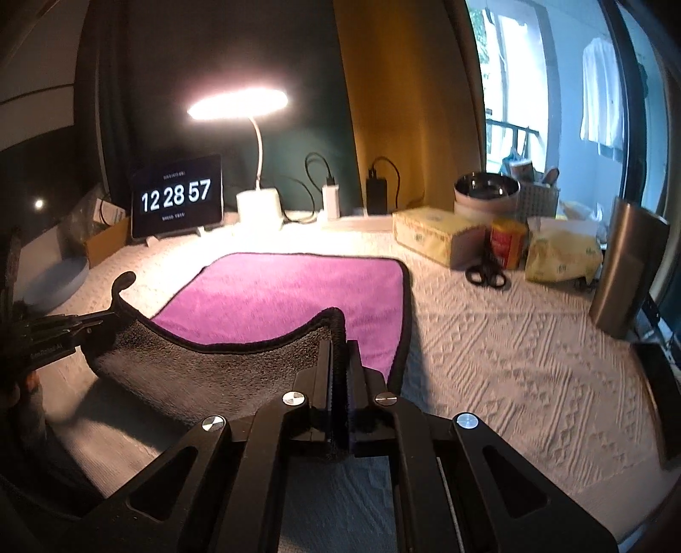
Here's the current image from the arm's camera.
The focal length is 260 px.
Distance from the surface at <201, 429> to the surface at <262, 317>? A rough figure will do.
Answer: roughly 0.21m
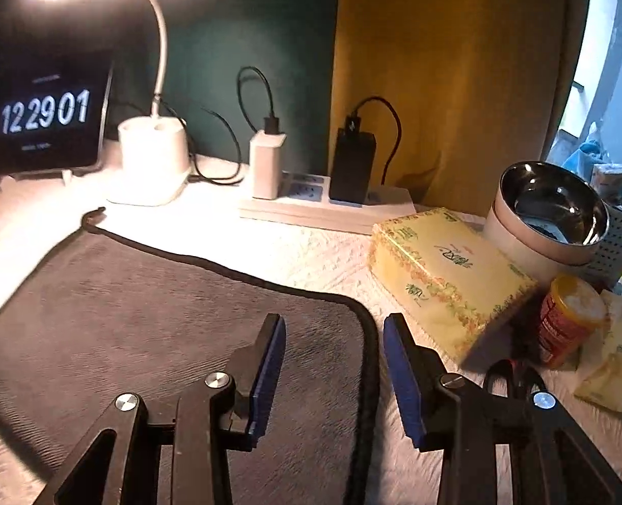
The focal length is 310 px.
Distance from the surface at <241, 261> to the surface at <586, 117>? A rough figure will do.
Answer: roughly 2.23m
